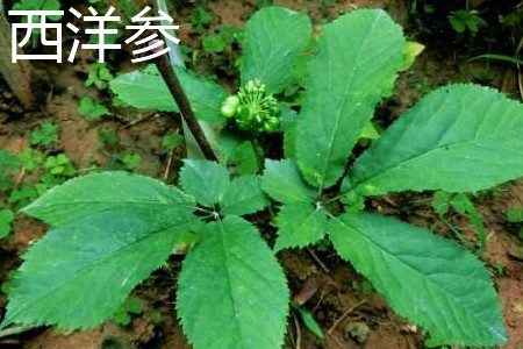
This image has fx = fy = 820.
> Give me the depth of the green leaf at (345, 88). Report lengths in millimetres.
476
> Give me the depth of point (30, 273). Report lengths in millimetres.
435
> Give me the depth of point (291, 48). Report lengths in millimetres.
507
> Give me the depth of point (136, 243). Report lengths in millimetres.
454
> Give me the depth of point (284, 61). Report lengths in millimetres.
508
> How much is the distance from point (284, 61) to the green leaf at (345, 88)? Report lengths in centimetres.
5.1
